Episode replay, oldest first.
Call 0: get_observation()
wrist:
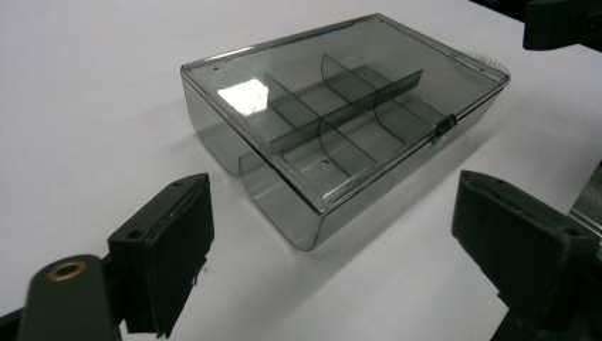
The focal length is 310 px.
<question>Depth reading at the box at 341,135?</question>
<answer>8.7 in.</answer>
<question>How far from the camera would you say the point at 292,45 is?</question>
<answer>8.6 in.</answer>
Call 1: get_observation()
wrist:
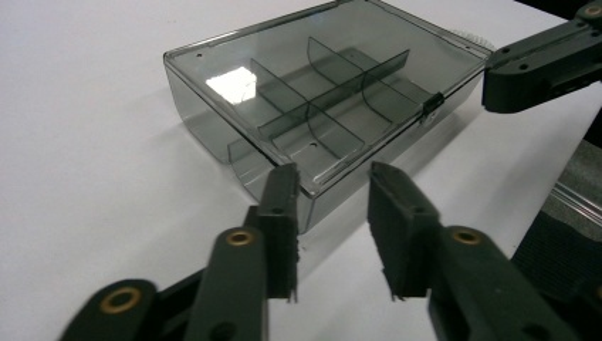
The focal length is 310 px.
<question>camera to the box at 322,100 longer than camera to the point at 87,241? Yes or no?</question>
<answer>Yes.</answer>
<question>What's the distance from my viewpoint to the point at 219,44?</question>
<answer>7.5 in.</answer>
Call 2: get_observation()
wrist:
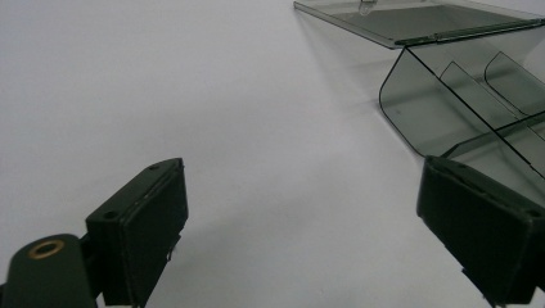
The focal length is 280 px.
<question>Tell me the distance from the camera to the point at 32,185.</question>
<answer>4.7 in.</answer>
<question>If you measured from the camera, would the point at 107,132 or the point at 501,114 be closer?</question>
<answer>The point at 107,132.</answer>
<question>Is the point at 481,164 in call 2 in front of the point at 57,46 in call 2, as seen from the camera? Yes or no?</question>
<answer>Yes.</answer>
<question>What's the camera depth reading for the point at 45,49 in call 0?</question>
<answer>9.8 in.</answer>
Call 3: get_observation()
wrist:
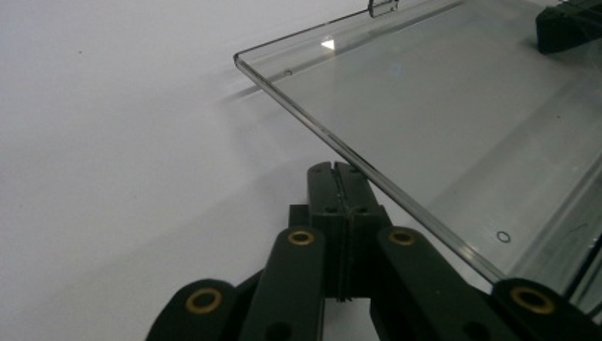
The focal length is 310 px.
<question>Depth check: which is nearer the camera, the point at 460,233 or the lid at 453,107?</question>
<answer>The point at 460,233.</answer>
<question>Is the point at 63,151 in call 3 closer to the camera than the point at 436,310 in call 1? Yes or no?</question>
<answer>No.</answer>
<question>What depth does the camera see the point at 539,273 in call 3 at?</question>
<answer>3.9 in.</answer>
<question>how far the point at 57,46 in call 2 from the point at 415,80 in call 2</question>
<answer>8.5 in.</answer>
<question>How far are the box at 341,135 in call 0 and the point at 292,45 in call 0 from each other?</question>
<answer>2.9 in.</answer>
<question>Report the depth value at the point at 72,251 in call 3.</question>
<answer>3.5 in.</answer>
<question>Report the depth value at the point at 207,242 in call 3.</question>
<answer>3.9 in.</answer>
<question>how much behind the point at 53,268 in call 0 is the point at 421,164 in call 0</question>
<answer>5.3 in.</answer>
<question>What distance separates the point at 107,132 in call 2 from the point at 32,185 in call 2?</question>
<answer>1.5 in.</answer>
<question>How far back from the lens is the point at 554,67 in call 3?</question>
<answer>7.5 in.</answer>
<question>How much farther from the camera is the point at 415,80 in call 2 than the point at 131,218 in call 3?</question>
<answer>2.3 in.</answer>
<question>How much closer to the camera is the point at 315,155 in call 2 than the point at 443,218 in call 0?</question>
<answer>1.2 in.</answer>
